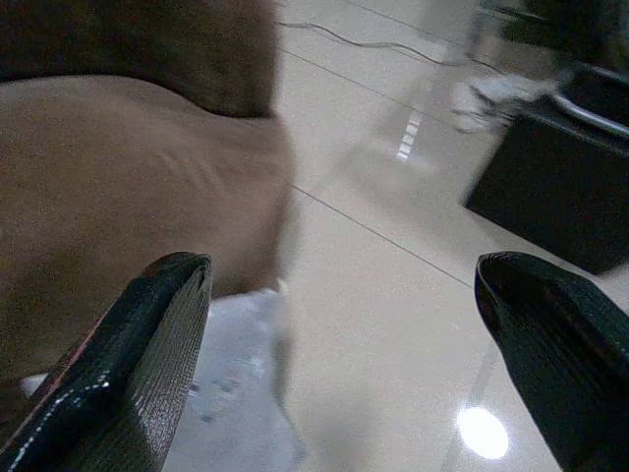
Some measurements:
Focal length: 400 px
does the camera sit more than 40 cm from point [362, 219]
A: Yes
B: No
A
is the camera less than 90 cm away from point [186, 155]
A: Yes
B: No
A
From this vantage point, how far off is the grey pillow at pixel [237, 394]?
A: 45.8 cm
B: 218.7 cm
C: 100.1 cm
A
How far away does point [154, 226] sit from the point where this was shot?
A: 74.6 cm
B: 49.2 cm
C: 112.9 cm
B
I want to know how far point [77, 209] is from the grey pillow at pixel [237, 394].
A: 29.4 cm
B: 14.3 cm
A
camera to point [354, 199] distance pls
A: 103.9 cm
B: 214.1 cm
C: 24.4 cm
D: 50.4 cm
A
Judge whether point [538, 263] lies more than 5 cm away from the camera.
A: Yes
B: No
A
